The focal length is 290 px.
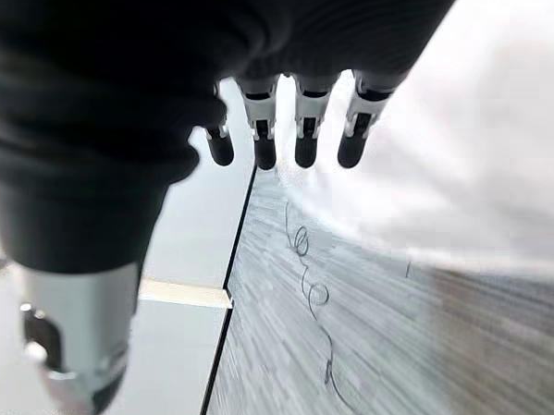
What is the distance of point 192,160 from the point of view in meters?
0.071

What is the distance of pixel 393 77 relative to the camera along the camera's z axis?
0.093 m

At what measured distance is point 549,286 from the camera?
0.489 m

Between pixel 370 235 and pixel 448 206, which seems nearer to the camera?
pixel 448 206

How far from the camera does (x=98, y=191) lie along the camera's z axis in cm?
5.7

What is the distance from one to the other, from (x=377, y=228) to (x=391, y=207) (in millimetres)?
20

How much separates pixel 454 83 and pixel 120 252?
18.9cm

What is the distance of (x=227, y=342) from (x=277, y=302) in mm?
742

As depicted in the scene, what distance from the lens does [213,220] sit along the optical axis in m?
2.050

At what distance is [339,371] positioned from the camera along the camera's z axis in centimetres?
86.7

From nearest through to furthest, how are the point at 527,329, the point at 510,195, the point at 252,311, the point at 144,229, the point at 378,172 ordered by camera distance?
the point at 144,229, the point at 510,195, the point at 378,172, the point at 527,329, the point at 252,311

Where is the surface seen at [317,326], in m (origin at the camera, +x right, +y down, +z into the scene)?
(0.141, 0.416, 1.016)

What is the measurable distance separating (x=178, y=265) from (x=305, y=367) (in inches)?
50.09

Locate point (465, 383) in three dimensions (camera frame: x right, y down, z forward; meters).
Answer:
(0.355, 0.332, 0.563)

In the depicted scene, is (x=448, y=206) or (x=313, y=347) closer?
(x=448, y=206)

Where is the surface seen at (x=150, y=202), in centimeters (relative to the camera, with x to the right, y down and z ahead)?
(-3.0, -0.1, 6.6)

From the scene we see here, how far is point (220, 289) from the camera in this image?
6.922ft

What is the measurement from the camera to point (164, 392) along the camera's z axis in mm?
1754

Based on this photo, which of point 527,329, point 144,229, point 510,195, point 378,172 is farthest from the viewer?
point 527,329

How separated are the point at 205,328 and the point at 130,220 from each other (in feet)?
6.414

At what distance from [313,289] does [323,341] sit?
184 millimetres

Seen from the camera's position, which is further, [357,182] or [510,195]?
[357,182]

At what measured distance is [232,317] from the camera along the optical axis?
183.8cm
